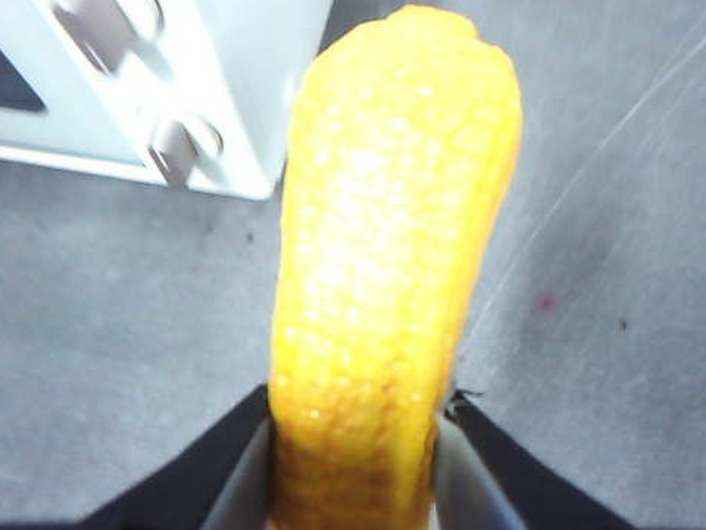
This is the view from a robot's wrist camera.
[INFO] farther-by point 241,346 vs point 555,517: 23.6 cm
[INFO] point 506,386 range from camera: 31.6 cm
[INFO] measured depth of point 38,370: 33.8 cm
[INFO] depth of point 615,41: 39.5 cm
